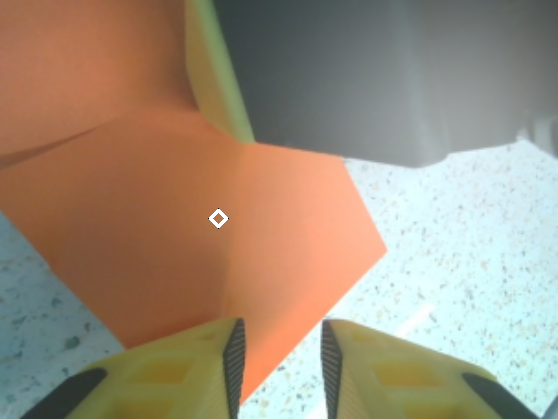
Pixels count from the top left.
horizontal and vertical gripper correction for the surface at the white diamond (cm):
2.1 to the left and 2.1 up
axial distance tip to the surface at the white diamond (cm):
2.7
